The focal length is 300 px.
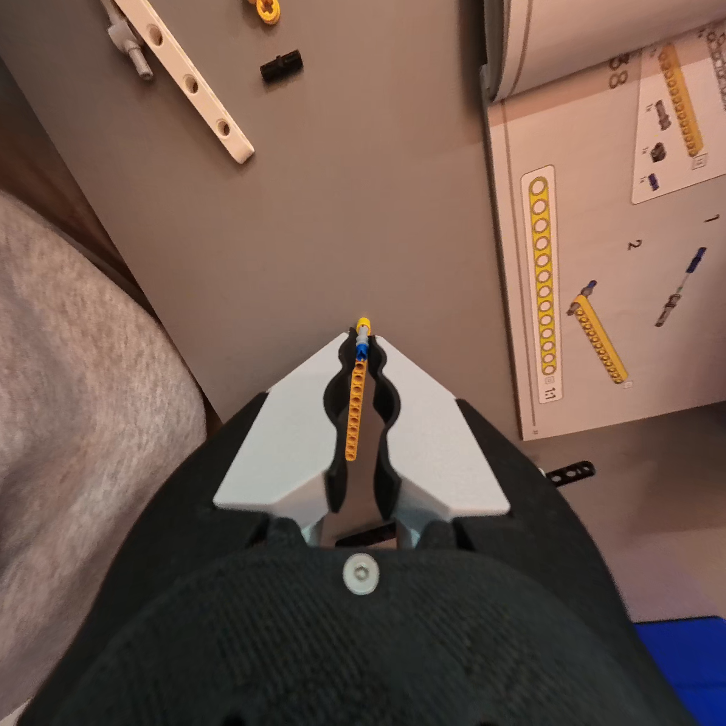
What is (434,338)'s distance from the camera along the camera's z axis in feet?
0.568

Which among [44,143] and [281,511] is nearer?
[281,511]

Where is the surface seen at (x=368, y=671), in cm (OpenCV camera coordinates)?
(0.1, 4.1, 4.0)

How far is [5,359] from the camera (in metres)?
0.133

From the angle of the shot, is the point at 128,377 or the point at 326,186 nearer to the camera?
the point at 326,186

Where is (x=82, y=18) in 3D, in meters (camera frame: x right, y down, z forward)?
(-0.104, -0.128, 0.113)

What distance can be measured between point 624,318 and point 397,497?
0.165 meters

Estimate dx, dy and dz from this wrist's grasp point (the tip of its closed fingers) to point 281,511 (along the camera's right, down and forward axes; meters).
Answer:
(-0.017, 0.046, -0.089)

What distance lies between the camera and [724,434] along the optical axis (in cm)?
19.8

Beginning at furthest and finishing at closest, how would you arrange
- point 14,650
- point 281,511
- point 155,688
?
point 14,650 → point 281,511 → point 155,688

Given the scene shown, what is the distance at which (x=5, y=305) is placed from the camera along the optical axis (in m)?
0.139

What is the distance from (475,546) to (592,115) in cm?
16.0

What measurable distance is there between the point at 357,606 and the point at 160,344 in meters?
0.188

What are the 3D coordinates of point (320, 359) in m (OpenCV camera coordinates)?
(-0.016, -0.001, 0.111)

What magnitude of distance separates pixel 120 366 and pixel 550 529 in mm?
209

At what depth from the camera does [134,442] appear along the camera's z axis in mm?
176

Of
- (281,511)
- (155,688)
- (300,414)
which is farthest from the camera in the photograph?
(300,414)

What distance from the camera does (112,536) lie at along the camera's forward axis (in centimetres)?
17.4

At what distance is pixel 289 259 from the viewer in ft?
0.506

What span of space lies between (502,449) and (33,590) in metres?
0.223

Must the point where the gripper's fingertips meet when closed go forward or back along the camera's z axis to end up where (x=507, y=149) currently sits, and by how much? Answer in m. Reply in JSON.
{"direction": "back", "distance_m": 0.027}

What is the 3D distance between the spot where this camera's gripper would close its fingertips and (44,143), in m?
0.190

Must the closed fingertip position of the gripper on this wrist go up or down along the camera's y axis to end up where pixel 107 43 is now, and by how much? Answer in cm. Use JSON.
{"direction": "up", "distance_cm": 10.7}

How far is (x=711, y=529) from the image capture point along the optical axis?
9.69 inches

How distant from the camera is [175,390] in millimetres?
189

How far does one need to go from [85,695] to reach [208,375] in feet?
0.546

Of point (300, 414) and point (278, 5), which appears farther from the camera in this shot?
point (278, 5)
